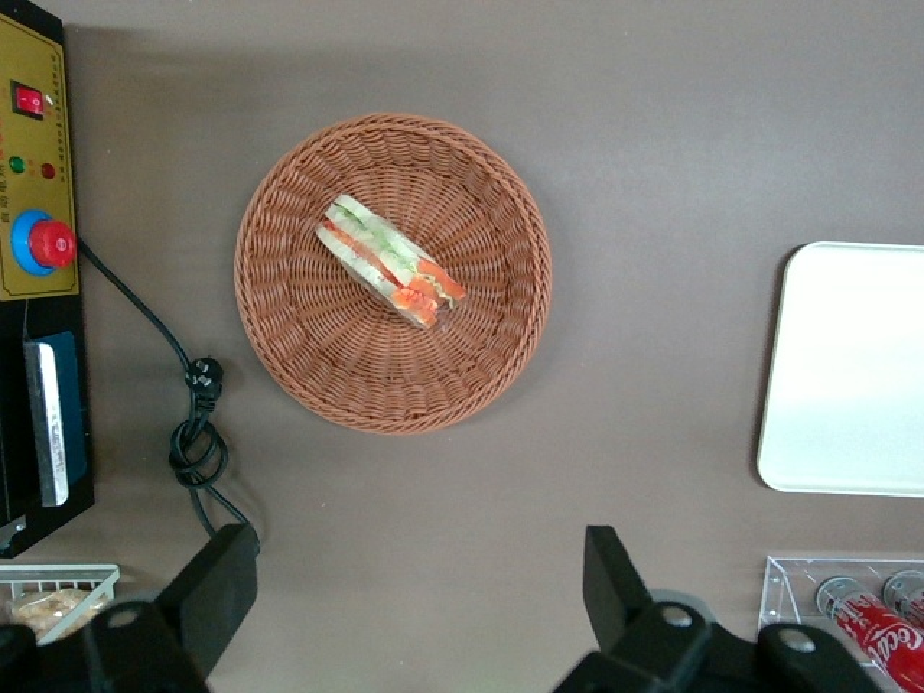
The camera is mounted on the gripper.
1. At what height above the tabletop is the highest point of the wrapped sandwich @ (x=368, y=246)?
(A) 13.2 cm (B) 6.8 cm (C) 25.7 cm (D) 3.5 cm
A
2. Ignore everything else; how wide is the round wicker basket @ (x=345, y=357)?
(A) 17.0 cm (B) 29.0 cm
B
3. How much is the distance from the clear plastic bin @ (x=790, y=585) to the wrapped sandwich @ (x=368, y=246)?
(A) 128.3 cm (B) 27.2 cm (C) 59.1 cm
C
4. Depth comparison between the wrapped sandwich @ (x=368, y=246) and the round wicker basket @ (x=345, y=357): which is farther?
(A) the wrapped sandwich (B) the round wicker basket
B
